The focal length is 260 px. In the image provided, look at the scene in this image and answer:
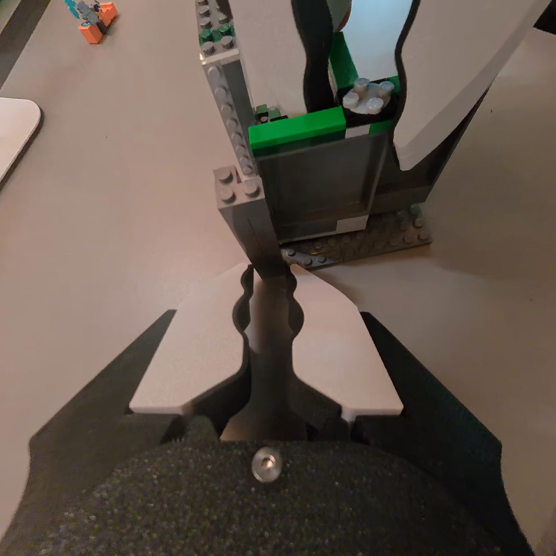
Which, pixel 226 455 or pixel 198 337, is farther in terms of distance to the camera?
pixel 198 337

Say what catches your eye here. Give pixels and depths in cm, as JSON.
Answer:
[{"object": "bright green brick", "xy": [297, 128], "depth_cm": 8.8}, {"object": "grey baseplate", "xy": [391, 240], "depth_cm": 14.7}, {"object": "lego build", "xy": [317, 183], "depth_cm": 11.0}]

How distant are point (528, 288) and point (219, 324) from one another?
6.03 inches

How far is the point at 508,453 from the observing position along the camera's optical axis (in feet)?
0.37

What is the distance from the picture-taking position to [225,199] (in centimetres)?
8.4

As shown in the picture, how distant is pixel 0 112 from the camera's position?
0.24 m

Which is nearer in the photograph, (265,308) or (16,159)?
(265,308)

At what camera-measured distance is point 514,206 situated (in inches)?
5.82

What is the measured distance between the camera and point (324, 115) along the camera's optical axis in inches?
3.43

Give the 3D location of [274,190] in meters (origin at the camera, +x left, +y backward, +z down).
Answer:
(0.002, -0.111, -0.037)

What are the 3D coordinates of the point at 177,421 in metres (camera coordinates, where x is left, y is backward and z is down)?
(0.024, -0.059, 0.034)

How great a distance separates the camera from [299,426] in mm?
126

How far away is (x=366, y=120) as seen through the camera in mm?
87

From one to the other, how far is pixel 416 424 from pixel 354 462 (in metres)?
0.02

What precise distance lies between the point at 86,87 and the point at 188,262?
0.21 meters

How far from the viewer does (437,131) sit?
8.1 cm

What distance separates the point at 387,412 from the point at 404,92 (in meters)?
0.09

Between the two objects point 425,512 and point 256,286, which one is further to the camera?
point 256,286
